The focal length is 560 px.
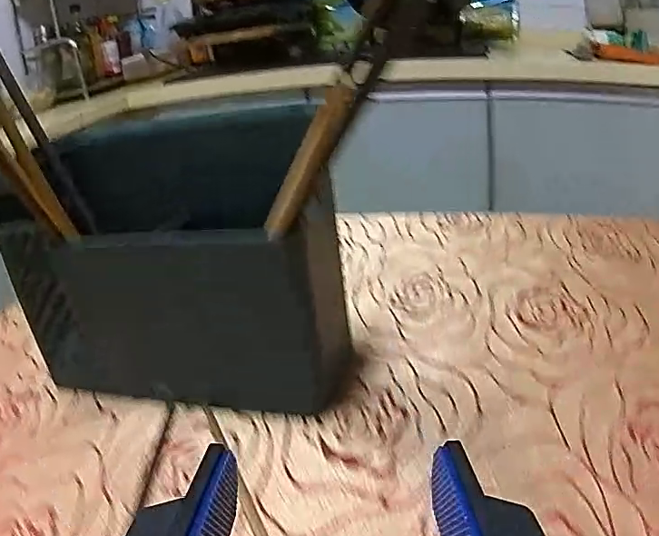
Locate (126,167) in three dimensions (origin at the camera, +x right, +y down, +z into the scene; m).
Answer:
(-0.118, -0.060, 0.310)

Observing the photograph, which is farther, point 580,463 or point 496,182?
point 496,182

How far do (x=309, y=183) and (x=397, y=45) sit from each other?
74mm

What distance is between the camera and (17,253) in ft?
1.022

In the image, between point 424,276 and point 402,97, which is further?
point 402,97

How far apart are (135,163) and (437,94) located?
0.845 metres

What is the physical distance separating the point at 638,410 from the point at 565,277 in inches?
6.43

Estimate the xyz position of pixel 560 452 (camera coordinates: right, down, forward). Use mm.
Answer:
(119, 93, 259)

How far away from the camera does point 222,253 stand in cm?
26.8

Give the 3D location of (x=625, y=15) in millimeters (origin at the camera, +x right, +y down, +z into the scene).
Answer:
(771, -685, 1221)

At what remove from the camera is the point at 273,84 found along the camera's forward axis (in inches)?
43.94

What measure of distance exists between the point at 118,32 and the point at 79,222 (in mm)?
1430

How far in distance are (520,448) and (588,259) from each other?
24.3 cm

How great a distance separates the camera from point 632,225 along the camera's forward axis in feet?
1.632

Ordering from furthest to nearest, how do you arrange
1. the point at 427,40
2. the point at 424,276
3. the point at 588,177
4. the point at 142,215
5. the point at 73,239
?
the point at 427,40
the point at 588,177
the point at 424,276
the point at 142,215
the point at 73,239

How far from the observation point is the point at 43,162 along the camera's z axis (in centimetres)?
28.8

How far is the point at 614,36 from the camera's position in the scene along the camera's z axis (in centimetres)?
122.5

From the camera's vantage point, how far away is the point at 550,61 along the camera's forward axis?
0.990 m

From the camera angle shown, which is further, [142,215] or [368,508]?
[142,215]

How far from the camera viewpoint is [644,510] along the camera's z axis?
0.705 feet

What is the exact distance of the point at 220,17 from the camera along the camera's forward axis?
1222 millimetres

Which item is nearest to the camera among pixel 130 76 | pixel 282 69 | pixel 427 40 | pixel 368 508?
pixel 368 508

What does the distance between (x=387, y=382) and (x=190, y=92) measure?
1012mm
